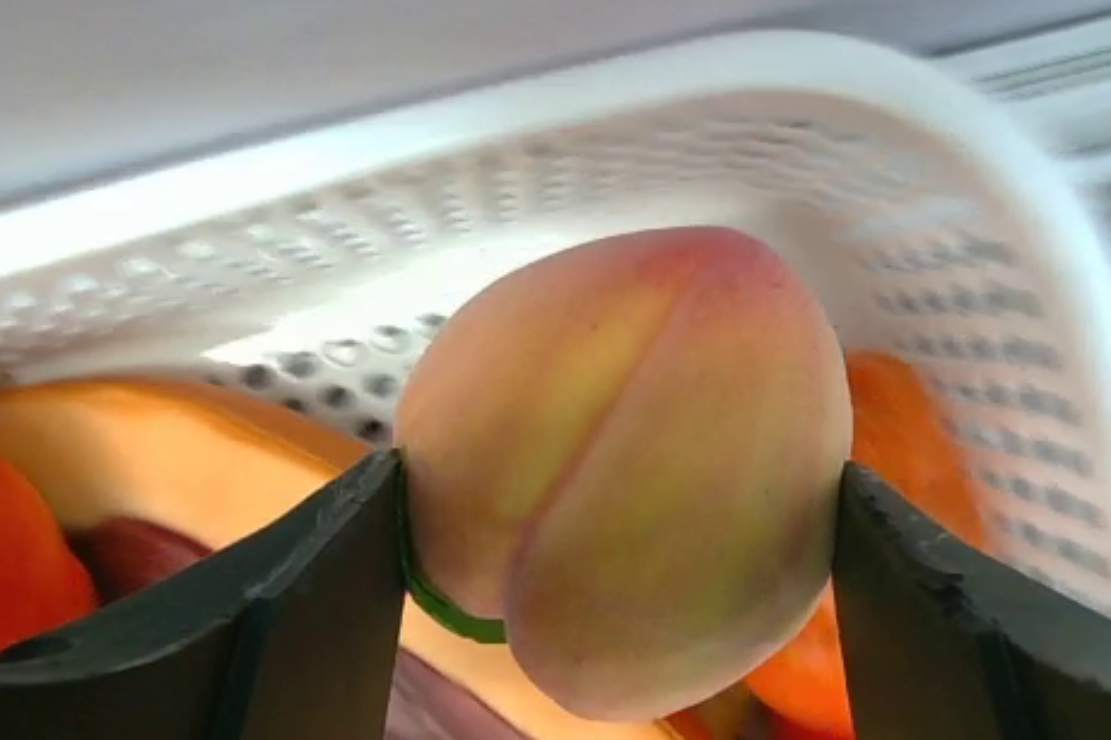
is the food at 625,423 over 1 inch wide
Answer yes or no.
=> yes
